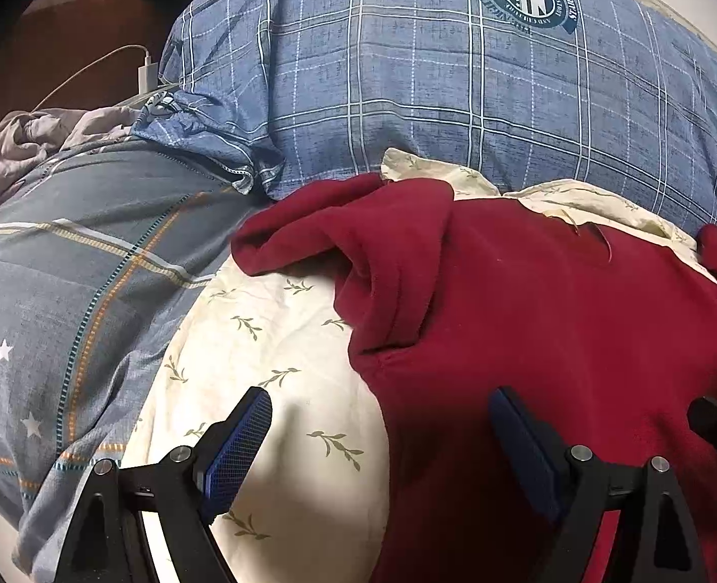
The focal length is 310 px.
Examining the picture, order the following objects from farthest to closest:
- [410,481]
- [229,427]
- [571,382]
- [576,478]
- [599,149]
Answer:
[599,149]
[571,382]
[410,481]
[229,427]
[576,478]

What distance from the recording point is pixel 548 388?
0.13 meters

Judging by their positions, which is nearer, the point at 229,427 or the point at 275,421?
the point at 229,427

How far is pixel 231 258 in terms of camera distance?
0.29 metres

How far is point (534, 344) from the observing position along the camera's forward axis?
152mm

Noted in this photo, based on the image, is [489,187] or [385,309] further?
[489,187]

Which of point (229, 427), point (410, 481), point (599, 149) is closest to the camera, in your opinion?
point (229, 427)

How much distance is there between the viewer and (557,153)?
0.31 m

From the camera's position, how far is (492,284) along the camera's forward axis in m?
0.18

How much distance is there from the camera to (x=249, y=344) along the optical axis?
18.6 cm

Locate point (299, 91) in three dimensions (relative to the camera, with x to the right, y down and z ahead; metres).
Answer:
(-0.085, -0.274, 0.357)

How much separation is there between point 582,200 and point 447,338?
0.31 metres

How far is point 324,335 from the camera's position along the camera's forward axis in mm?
184

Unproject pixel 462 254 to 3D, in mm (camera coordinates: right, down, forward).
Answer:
(72, -26, 205)

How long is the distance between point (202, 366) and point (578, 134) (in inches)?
18.99

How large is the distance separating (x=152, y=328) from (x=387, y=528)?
9.10 inches

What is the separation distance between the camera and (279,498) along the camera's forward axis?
113 mm

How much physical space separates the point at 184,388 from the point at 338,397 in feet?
0.32

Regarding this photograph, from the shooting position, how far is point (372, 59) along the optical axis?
1.060 ft

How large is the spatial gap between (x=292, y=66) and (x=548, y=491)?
1.611ft

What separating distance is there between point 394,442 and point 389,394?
0.083ft

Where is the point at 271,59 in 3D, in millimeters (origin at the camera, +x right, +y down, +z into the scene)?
(-130, -334, 341)

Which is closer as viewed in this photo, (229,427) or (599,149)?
(229,427)
